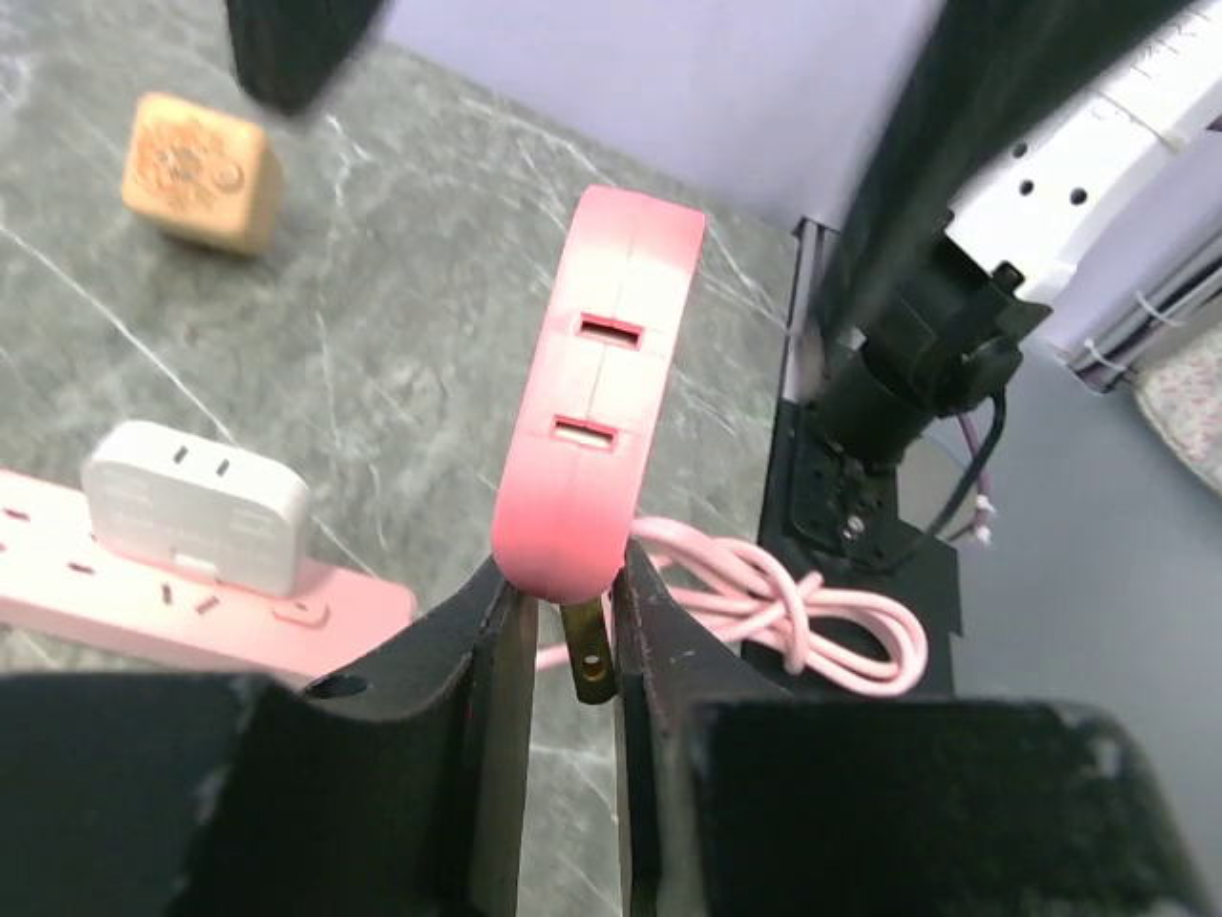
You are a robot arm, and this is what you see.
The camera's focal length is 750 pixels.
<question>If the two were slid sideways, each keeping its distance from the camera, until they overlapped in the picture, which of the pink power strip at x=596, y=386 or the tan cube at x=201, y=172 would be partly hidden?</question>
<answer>The tan cube</answer>
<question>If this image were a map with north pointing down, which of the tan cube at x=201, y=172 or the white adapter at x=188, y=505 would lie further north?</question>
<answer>The white adapter</answer>
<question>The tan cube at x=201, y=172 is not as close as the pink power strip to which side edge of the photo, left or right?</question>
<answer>Right</answer>
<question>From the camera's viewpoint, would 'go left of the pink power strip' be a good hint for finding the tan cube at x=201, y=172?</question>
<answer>Yes</answer>
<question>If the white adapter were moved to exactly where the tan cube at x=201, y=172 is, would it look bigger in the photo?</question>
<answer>No</answer>
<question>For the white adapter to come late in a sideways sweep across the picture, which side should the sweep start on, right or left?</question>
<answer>Right</answer>
